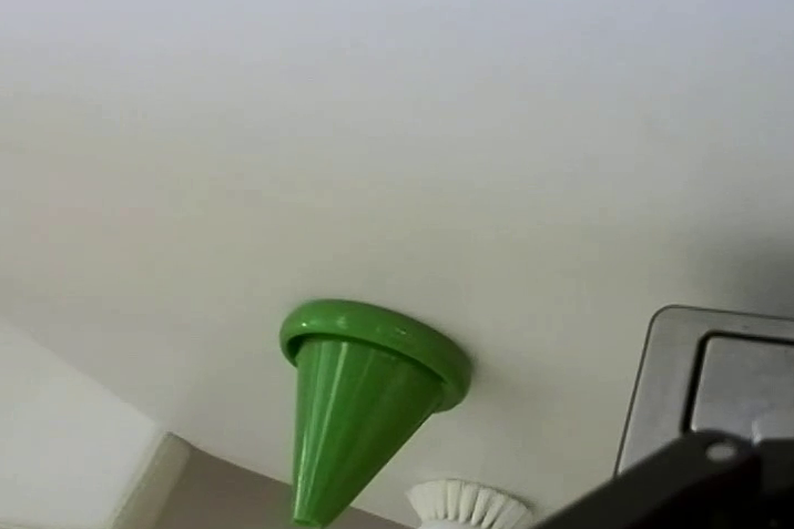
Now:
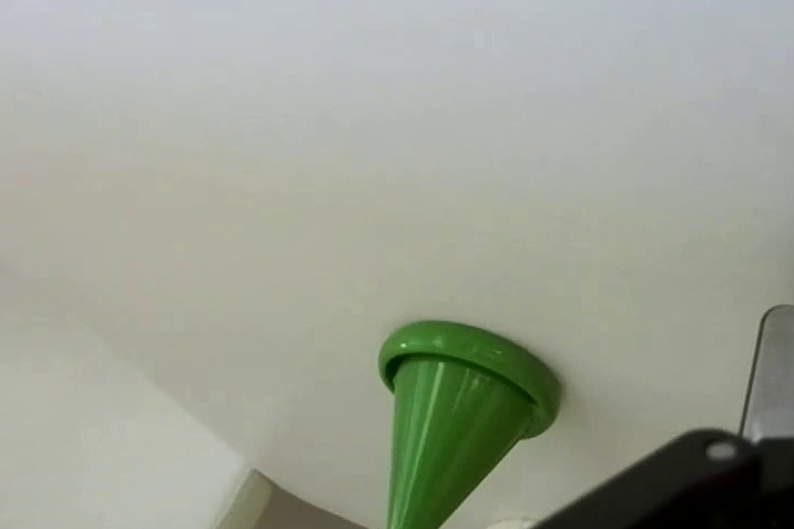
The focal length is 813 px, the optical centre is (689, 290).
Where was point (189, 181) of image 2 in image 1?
[56, 160]
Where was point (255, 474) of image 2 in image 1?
[170, 437]
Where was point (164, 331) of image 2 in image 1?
[54, 303]
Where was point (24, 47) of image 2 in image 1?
out of view
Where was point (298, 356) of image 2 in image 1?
[199, 330]
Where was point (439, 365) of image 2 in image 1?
[342, 345]
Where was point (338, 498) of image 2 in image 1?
[259, 460]
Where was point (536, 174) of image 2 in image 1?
[422, 165]
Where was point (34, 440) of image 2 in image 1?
out of view
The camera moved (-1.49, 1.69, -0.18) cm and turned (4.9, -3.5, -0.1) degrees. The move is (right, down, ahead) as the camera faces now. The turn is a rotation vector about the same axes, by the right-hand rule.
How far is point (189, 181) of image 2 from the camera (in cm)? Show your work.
Match in image 1: (56, 160)
Lens distortion: small
Without the rotation = (56, 160) rotated by (-4.9, 3.5, 0.1) degrees = (138, 234)
Disparity in y = 234 - 181 = 53 px
Pixels from centre = 234 - 290 = -56 px
Depth = (focal length × move down - pixels from centre × move ahead) / disparity = (813 × 1.69 - (-56) × (-0.18)) / 53 = (1373.97 - 10.08) / 53 = 1363.89 / 53 = 25.7 cm
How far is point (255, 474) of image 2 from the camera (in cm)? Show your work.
Match in image 1: (170, 437)
Lens distortion: small
Without the rotation = (170, 437) rotated by (-4.9, 3.5, 0.1) degrees = (228, 503)
Disparity in y = 503 - 474 = 29 px
Pixels from centre = 503 - 290 = 213 px
Depth = (focal length × move down - pixels from centre × move ahead) / disparity = (813 × 1.69 - 213 × (-0.18)) / 29 = (1373.97 - (-38.34)) / 29 = 1412.31 / 29 = 48.7 cm
